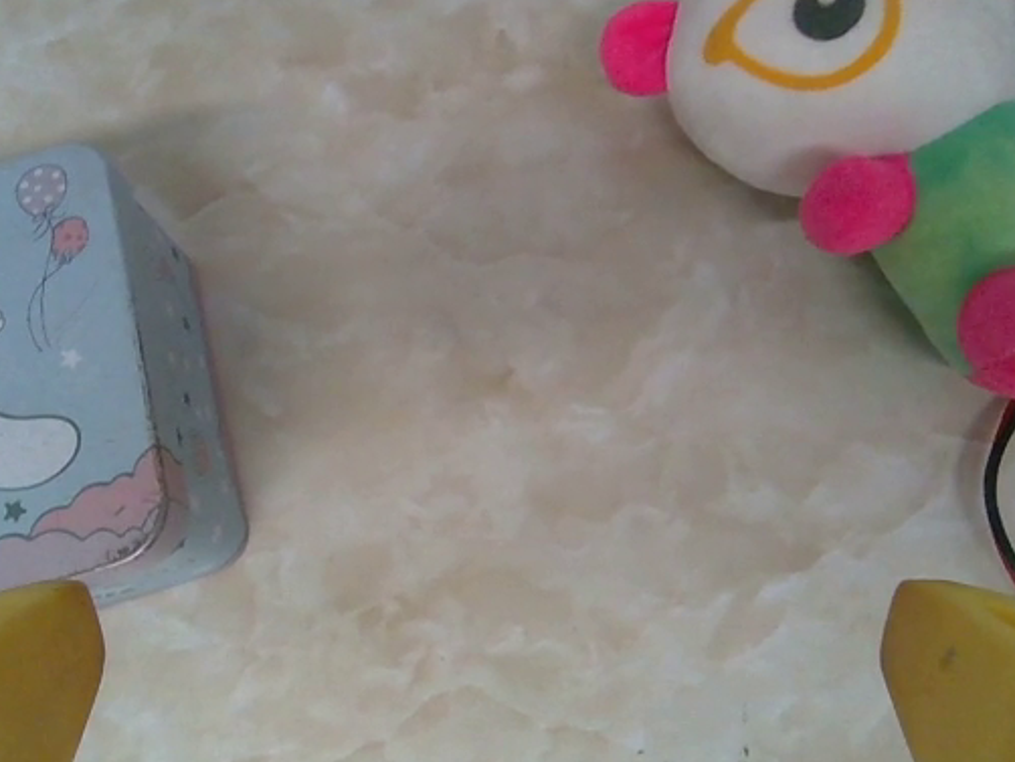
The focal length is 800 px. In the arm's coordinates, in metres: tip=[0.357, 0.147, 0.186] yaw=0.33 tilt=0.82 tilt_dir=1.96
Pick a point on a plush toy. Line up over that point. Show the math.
Plush toy: at (844, 55)
Spot straight below the gripper: (523, 627)
Offset right in the image ≈ 0.103 m
Offset up in the image ≈ 0.165 m
Image right, in the arm's axes = (cos(yaw), sin(yaw)) = (cos(0.33), sin(0.33)) = (0.946, 0.324)
Image up, in the arm's axes = (-sin(yaw), cos(yaw)) = (-0.324, 0.946)
Move = offset right × image right + offset up × image up = 0.103 × (0.946, 0.324) + 0.165 × (-0.324, 0.946) = (0.044, 0.189) m
Target = tip + move = (0.357, 0.147) + (0.044, 0.189) = (0.401, 0.336) m
Length of the move = √(0.044² + 0.189²) = 0.194 m
Lined up before the move (within 0.02 m)? 0.194 ≥ 0.02, so no
